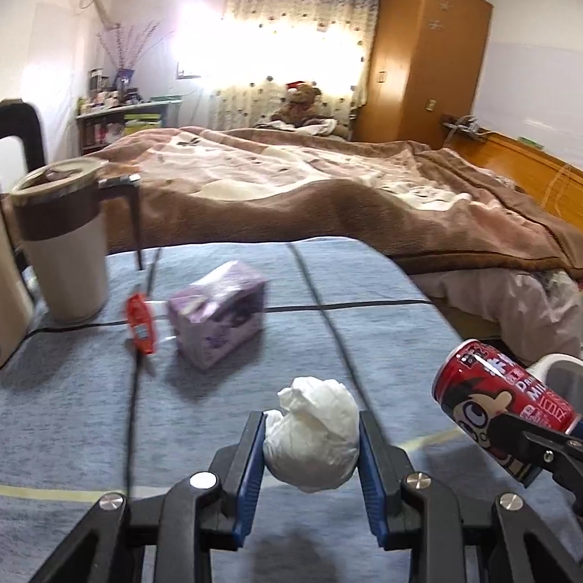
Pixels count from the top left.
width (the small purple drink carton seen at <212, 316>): 8 centimetres
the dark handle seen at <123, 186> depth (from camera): 20 centimetres
